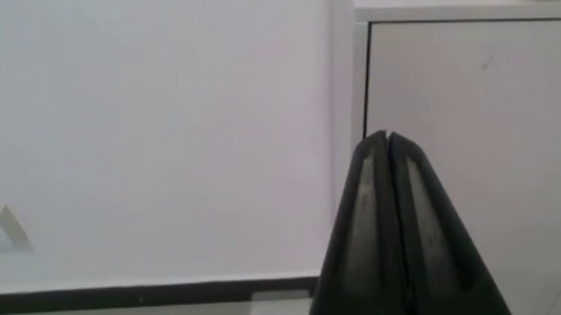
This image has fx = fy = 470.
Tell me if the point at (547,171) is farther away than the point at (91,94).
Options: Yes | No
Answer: No
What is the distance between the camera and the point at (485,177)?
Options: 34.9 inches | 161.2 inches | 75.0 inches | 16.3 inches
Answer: 16.3 inches
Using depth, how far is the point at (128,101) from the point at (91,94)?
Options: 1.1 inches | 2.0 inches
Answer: 2.0 inches
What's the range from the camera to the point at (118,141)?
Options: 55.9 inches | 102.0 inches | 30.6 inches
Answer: 30.6 inches
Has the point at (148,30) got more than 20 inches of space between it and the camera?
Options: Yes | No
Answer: Yes
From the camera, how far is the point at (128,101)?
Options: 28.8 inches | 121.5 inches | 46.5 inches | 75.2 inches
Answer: 28.8 inches
